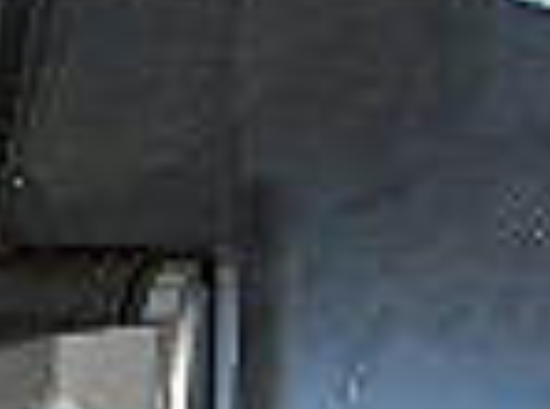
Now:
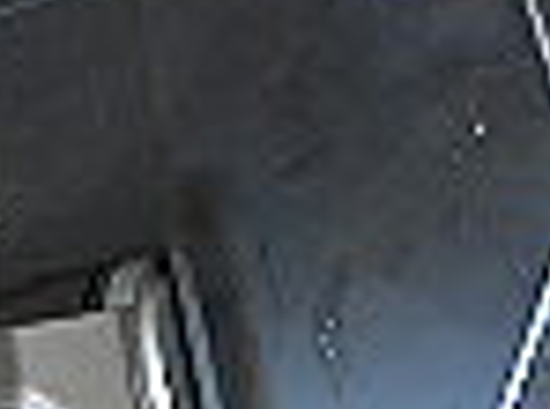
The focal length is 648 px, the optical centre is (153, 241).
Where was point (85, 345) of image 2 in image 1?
[122, 359]
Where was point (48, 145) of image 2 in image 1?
[113, 109]
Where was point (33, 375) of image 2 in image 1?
[67, 386]
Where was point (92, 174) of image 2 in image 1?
[153, 152]
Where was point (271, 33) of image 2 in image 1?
[375, 54]
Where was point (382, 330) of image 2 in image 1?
[412, 390]
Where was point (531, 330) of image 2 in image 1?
out of view
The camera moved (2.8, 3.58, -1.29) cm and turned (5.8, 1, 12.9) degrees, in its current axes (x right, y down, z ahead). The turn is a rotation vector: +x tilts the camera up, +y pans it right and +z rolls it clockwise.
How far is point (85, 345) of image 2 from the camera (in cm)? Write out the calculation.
Same point in image 1: (122, 359)
Lens distortion: small
Without the rotation = (122, 359) rotated by (-5.8, -1, -12.9) degrees = (145, 433)
Shift in y = 433 - 345 = 88 px
Pixels from centre = 433 - 241 = 192 px
Depth = (focal length * move down - pixels from centre * move ahead) / shift = (648 * 3.58 - 192 * (-1.29)) / 88 = (2319.84 - (-247.68)) / 88 = 2567.52 / 88 = 29.2 cm
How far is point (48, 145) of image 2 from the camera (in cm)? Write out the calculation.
Same point in image 1: (113, 109)
Lens distortion: small
Without the rotation = (113, 109) rotated by (-5.8, -1, -12.9) degrees = (82, 189)
Shift in y = 189 - 145 = 44 px
Pixels from centre = 189 - 241 = -52 px
Depth = (focal length * move down - pixels from centre * move ahead) / shift = (648 * 3.58 - (-52) * (-1.29)) / 44 = (2319.84 - 67.08) / 44 = 2252.76 / 44 = 51.2 cm
